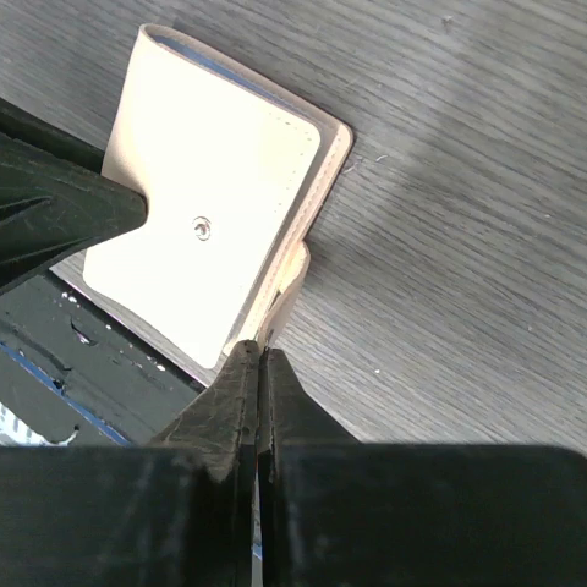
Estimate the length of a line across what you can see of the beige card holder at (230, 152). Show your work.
Physical size ≈ 7.8 cm
Opposite edges: (103, 167), (303, 239)
Apparent size = √((303 - 103)² + (239 - 167)²) = 213 px
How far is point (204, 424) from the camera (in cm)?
8.8
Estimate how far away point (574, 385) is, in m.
0.162
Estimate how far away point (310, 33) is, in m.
0.162
